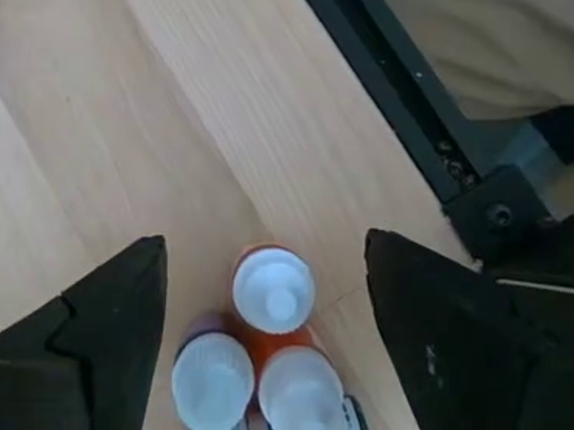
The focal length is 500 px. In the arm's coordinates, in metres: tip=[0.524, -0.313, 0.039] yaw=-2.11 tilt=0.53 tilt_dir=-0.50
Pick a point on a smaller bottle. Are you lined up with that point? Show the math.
Smaller bottle: pixel (272, 275)
Going straight down, the gripper lands at: (263, 245)
Error right in the picture ≈ 0.001 m
Error up in the picture ≈ -0.006 m
Picture right, in the arm's axes = (cos(yaw), sin(yaw)) = (cos(-2.11), sin(-2.11)) = (-0.513, -0.858)
Picture up, in the arm's axes = (-sin(yaw), cos(yaw)) = (0.858, -0.513)
Move = error right · picture right + error up · picture up = 0.001 · (-0.513, -0.858) + (-0.006) · (0.858, -0.513) = (-0.006, 0.002) m
Goal = tip + move = (0.524, -0.313) + (-0.006, 0.002) = (0.518, -0.311) m
Distance to move = √((-0.006)² + 0.002²) = 0.006 m
Lined up (within 0.02 m)? 0.006 < 0.02, so yes
